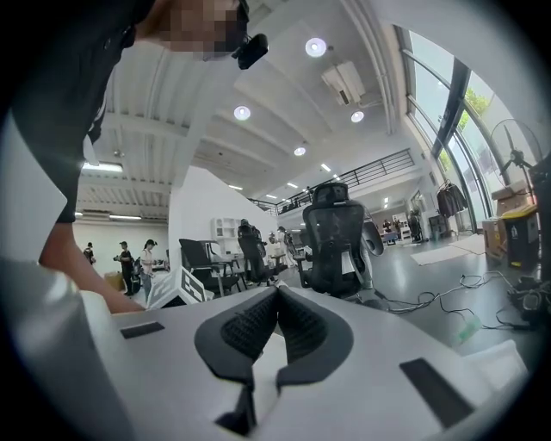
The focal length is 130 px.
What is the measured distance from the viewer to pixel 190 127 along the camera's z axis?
1393 millimetres

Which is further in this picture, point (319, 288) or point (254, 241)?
point (254, 241)

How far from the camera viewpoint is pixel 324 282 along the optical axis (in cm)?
91.5

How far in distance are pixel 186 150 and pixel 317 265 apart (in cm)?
252.0

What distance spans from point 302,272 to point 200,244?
157.1 centimetres

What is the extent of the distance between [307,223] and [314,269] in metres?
0.376

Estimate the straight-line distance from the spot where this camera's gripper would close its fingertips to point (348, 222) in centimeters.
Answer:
102.8

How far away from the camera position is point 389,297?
42.96 inches

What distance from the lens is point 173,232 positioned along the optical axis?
2498 mm

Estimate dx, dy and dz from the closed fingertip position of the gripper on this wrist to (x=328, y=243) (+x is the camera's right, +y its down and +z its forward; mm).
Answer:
(396, 118, 884)

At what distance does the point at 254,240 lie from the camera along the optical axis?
194.1 cm

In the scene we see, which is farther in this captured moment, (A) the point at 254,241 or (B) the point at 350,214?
(A) the point at 254,241

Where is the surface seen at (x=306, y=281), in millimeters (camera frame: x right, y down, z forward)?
(250, 554, 1142)

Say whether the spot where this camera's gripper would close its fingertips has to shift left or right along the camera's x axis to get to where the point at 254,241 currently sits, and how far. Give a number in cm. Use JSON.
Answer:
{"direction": "left", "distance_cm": 36.6}

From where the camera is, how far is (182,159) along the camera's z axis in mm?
1917

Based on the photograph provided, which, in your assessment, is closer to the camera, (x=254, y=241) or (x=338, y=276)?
(x=338, y=276)

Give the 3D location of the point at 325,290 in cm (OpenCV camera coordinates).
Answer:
(35.9, 53.2, 90.9)

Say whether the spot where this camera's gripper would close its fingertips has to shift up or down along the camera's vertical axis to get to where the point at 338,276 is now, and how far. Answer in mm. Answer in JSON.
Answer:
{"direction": "down", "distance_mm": 360}

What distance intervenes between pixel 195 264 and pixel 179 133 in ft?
6.289

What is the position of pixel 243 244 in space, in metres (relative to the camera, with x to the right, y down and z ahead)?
(-0.563, 0.353, 1.992)

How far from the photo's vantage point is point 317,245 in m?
0.999

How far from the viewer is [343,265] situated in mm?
904

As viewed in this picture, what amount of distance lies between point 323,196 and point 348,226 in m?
0.314

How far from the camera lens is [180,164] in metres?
2.025

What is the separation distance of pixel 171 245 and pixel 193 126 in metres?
2.411
